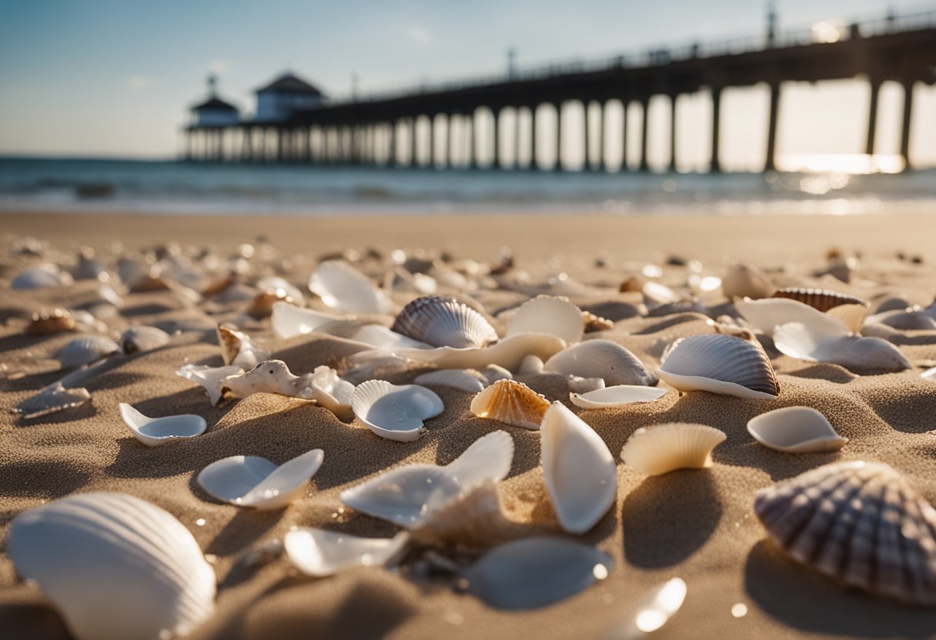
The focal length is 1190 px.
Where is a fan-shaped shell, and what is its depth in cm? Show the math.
Position in the image: (720, 367)
Edge pixels: (663, 358), (776, 376)
Span in the image = √((776 - 663)² + (376 - 358)²) = 114 px
Actual span ≈ 4.5 cm
Distance = focal length × actual span / span in the image = 1190 × 4.5 / 114 = 47.0 cm
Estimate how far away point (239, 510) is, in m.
0.393
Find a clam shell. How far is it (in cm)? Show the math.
Position in the image: (536, 573)
Edge pixels: (468, 582), (610, 561)
Span in the image = √((610 - 468)² + (582 - 561)²) = 144 px
Actual span ≈ 4.2 cm
Distance = focal length × actual span / span in the image = 1190 × 4.2 / 144 = 34.7 cm
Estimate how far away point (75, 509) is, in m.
0.340
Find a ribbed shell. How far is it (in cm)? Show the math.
Position in the image: (443, 323)
Edge pixels: (398, 315), (496, 333)
Span in the image = √((496 - 398)² + (333 - 315)²) = 100 px
Actual span ≈ 4.7 cm
Distance = focal length × actual span / span in the image = 1190 × 4.7 / 100 = 55.9 cm
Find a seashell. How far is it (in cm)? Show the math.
Position in the image: (432, 484)
Edge pixels: (356, 510), (513, 452)
Span in the image = √((513 - 356)² + (510 - 452)²) = 167 px
Actual span ≈ 5.5 cm
Distance = focal length × actual span / span in the image = 1190 × 5.5 / 167 = 39.2 cm
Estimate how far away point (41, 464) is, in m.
0.437
